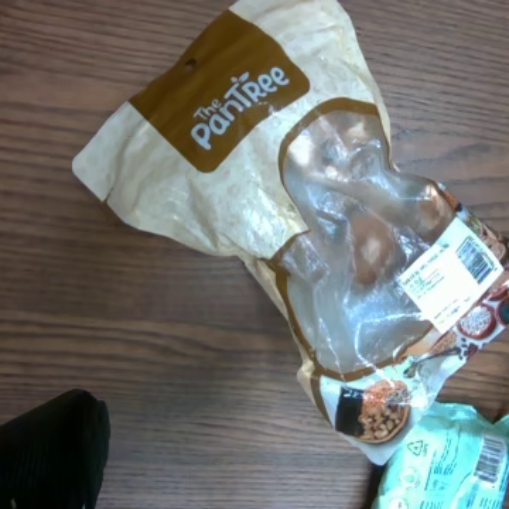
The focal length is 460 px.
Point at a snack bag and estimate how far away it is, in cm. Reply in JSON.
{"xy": [238, 163], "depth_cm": 20.0}
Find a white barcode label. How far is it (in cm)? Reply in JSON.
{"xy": [444, 282], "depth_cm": 23.3}
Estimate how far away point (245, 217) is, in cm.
20.1
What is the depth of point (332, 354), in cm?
22.5
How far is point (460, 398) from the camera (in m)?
0.280
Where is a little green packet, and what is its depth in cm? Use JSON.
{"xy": [451, 461], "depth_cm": 25.8}
